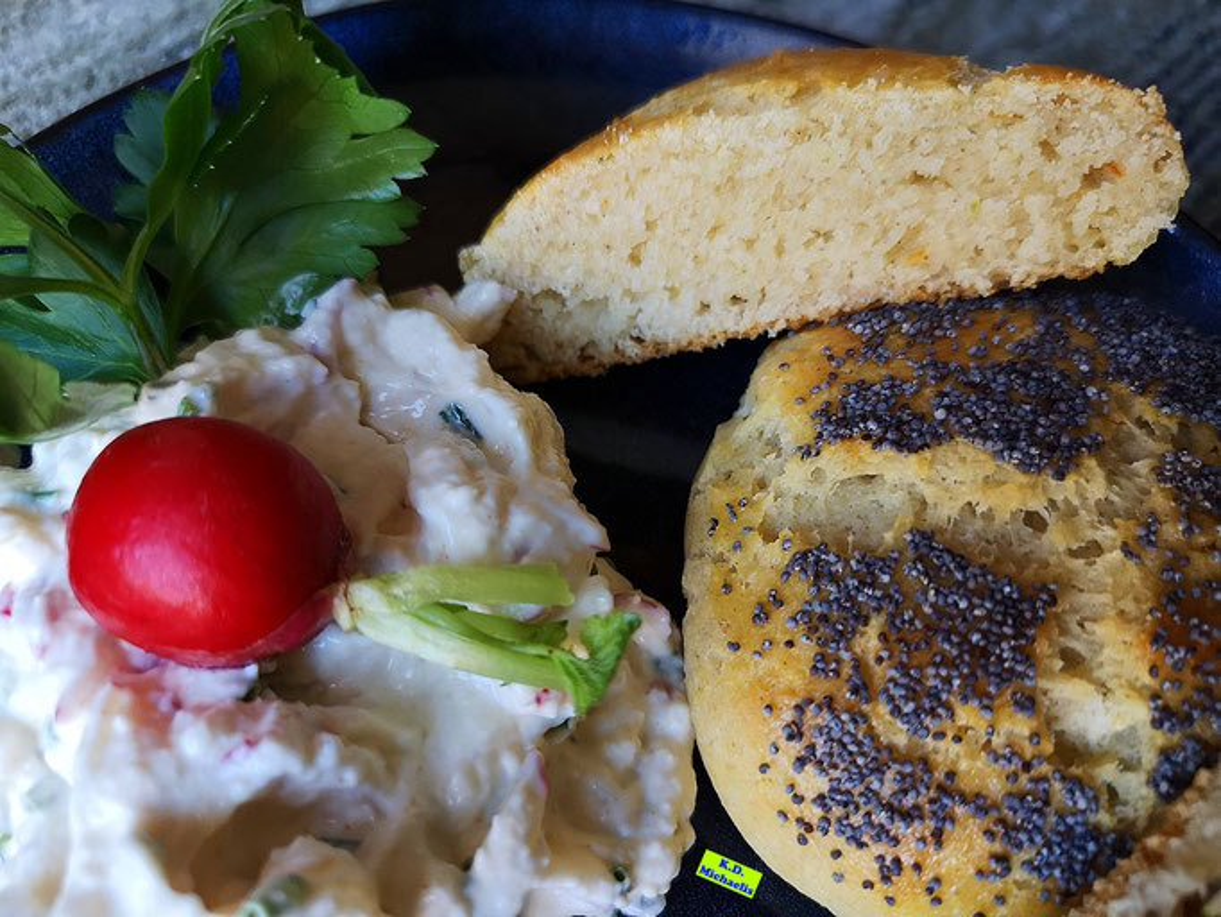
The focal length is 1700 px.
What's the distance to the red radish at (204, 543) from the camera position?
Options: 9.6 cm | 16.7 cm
16.7 cm
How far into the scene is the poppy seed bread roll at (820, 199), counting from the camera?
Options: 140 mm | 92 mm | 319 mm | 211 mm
211 mm
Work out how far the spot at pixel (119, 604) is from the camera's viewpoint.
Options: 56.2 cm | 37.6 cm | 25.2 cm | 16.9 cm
16.9 cm
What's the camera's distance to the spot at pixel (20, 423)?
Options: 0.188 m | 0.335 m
0.188 m
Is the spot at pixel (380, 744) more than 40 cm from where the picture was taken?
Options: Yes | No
No
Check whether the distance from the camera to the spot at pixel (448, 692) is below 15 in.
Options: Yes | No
Yes
